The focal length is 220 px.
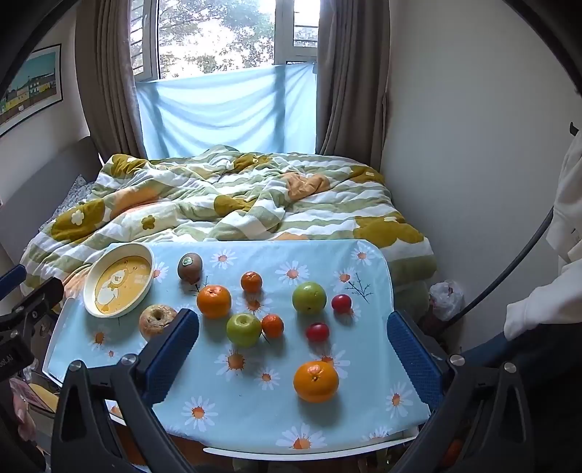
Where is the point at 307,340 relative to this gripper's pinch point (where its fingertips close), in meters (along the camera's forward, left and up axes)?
(0.193, -0.023, -0.103)

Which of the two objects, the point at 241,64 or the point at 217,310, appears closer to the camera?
the point at 217,310

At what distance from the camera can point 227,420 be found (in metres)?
0.225

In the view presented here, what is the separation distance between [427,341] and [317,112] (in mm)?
1475

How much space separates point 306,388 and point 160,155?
1.827 m

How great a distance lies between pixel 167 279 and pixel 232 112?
135.7cm

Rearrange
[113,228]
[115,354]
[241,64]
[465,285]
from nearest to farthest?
1. [115,354]
2. [465,285]
3. [113,228]
4. [241,64]

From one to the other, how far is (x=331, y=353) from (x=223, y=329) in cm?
17.3

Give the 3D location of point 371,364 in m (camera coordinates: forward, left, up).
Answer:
(0.288, -0.121, -0.174)

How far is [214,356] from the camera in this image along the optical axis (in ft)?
0.972

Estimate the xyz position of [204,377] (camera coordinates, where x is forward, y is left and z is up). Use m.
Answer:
(0.269, 0.127, -0.188)

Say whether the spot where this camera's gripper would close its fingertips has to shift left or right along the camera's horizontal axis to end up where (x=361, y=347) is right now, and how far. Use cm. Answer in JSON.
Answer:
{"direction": "right", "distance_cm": 10.8}

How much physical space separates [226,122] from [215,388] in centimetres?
156.9

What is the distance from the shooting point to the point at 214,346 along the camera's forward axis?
30.7cm

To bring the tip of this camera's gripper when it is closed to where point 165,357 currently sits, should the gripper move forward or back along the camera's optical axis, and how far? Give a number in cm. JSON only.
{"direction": "back", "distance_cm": 5.9}

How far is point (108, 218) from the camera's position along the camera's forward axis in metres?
0.767

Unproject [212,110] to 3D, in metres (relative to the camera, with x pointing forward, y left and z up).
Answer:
(1.267, 0.550, 0.959)

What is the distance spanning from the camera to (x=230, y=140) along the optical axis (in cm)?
142.5

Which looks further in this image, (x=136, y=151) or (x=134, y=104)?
(x=136, y=151)

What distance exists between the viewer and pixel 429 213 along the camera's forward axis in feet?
2.776

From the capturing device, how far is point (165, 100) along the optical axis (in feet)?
3.750

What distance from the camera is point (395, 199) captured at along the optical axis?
3.802ft

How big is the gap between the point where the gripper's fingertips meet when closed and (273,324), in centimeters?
19.5

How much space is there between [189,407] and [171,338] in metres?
0.258

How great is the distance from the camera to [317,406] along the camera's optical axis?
0.245 metres

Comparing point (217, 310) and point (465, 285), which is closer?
point (217, 310)

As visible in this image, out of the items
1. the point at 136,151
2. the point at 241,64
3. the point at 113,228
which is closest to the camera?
the point at 113,228
